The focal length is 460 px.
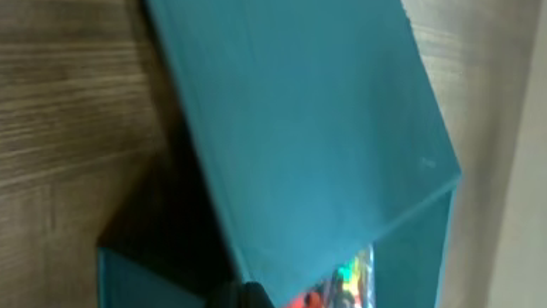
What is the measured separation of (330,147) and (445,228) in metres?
0.142

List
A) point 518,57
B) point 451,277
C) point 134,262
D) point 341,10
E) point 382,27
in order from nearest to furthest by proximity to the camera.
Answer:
point 134,262, point 341,10, point 382,27, point 451,277, point 518,57

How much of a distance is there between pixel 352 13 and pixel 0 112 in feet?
0.544

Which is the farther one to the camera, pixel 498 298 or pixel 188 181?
pixel 498 298

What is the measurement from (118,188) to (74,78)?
0.159 feet

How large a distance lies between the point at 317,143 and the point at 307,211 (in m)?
0.029

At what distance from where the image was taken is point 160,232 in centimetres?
20.1

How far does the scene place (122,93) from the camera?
17.6 centimetres

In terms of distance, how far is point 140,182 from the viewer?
19.2 centimetres

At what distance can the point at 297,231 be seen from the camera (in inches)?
6.13

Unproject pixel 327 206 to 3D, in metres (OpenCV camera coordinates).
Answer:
(0.019, 0.019, 0.171)

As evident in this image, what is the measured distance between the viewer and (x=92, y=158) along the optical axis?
0.171 meters

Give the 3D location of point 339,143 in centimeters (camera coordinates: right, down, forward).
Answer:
(2.7, -0.4, 19.0)

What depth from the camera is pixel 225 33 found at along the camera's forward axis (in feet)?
0.518

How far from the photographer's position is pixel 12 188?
0.149 m

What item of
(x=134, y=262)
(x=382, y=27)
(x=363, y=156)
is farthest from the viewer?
(x=382, y=27)

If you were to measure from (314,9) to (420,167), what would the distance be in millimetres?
97

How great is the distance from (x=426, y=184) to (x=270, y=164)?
11.3 cm

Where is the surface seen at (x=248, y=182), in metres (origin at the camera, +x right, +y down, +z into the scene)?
(-0.008, 0.009, 0.146)

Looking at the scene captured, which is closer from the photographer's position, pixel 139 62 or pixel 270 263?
pixel 270 263

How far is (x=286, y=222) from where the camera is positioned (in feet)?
0.501

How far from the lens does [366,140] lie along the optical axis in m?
0.207

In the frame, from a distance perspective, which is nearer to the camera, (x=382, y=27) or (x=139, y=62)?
(x=139, y=62)
